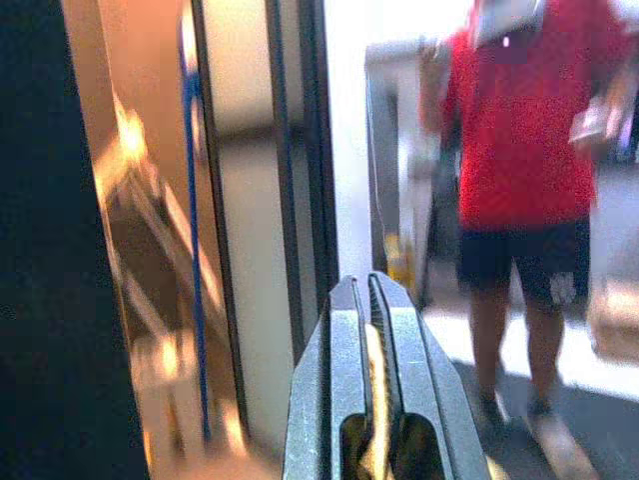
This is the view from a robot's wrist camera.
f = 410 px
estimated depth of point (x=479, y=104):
0.993 m.
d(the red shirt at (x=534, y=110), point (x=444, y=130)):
0.256 m.
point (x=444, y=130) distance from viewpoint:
1.139 m.
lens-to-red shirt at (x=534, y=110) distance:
0.930 m.
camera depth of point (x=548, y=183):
0.946 m.
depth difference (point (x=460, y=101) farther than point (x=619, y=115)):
0.150 m.
